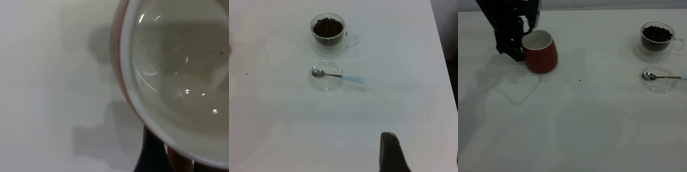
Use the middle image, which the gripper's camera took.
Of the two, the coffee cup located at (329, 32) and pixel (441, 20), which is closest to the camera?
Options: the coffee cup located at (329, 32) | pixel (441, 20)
the coffee cup located at (329, 32)

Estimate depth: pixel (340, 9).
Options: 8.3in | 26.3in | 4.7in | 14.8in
26.3in

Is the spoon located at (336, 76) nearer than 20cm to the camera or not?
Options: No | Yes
No

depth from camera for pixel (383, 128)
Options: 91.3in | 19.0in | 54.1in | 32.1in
19.0in

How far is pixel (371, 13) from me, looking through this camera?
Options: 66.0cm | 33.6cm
66.0cm

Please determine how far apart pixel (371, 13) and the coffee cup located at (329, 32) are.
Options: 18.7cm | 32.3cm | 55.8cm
18.7cm

